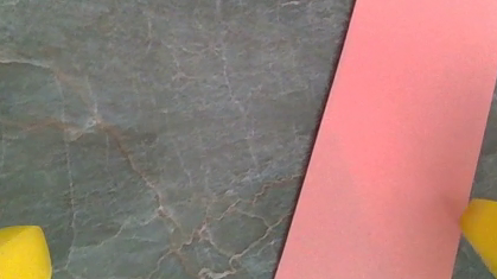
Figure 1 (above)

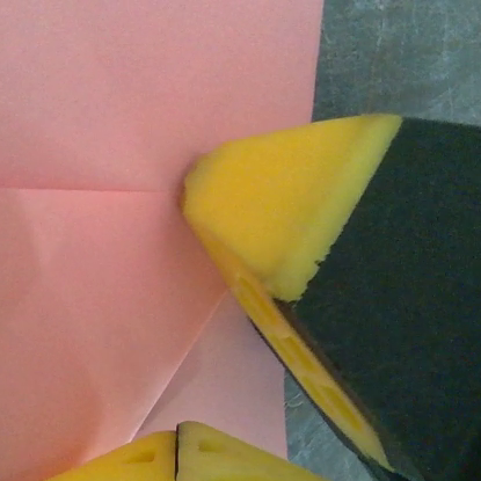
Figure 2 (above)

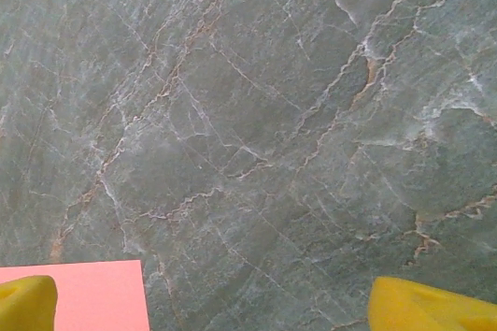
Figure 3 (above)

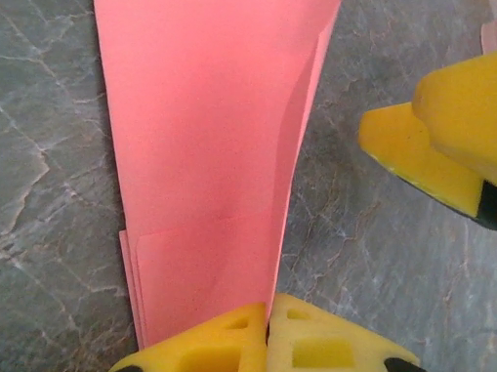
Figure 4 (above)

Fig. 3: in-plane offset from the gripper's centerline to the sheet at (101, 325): Left: 0.058 metres, down: 0.090 metres
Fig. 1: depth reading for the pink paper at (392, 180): 0.212 metres
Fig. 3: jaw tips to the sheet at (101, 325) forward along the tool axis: 0.064 metres
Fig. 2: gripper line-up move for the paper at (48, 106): Left: 0.023 metres, up: 0.065 metres
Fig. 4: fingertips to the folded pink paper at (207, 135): Left: 0.021 metres, up: 0.031 metres, forward: 0.045 metres
